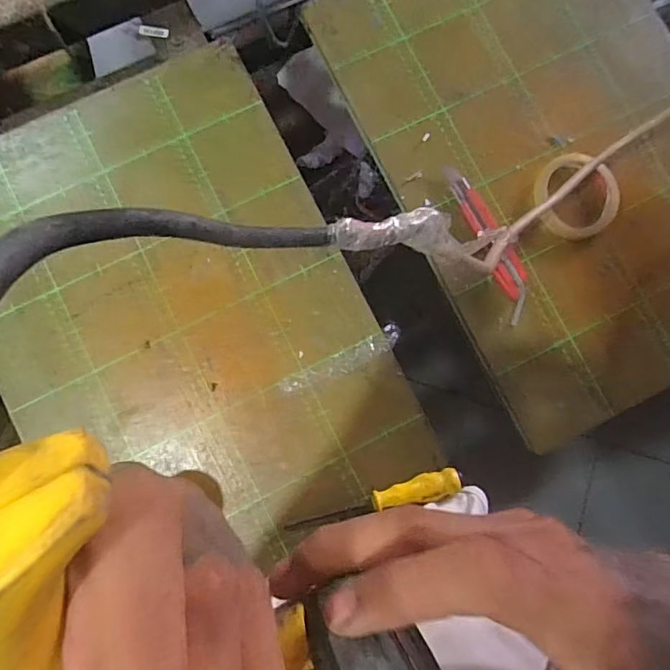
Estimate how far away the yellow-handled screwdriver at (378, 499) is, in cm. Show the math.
Edge pixels: (285, 524), (463, 484)
Real span parallel to the image plane ≈ 19.3 cm
Apparent span = √((463 - 285)² + (524 - 484)²) = 182 px
Focal length ≈ 510 px
Distance from the camera = focal length · real span / apparent span = 510 · 19.3 / 182 = 54.1 cm
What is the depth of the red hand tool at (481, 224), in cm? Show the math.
Edge pixels: (448, 168), (518, 323)
Real span parallel to the image plane ≈ 19.3 cm
Apparent span = √((518 - 448)² + (323 - 168)²) = 170 px
Distance from the camera = focal length · real span / apparent span = 510 · 19.3 / 170 = 57.9 cm
